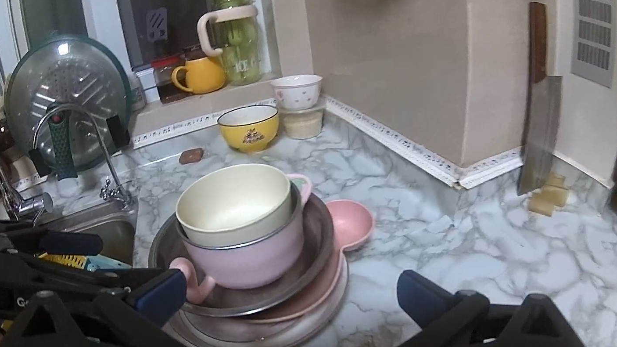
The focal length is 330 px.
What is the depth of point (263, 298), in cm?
28.6
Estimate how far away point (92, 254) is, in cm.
23.7
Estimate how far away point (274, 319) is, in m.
0.274
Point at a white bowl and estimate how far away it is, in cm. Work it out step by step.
Pixel: (296, 92)
Edges: (274, 92), (319, 92)
Size in pixels = 319 - 274 = 45 px
Actual size ≈ 9.5 cm
Depth = focal length · actual size / size in pixels = 330 · 9.5 / 45 = 69.7 cm
